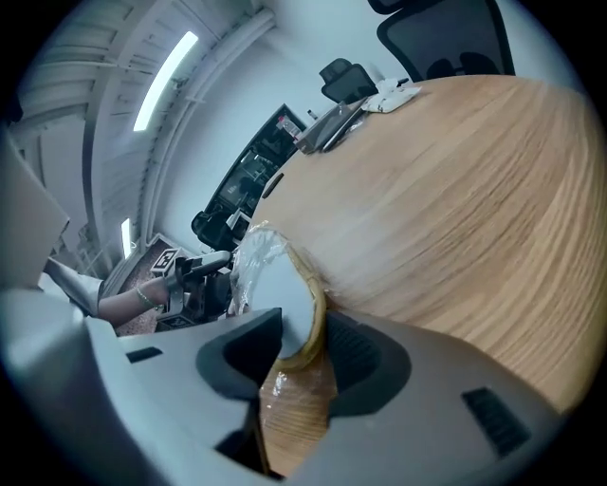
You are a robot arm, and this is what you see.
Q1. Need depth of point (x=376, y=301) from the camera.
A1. I'd say 0.09 m.

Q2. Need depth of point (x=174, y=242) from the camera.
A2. I'd say 3.61 m.

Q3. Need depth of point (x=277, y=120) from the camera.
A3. I'd say 2.19 m.

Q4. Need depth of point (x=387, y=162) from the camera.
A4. I'd say 0.16 m.

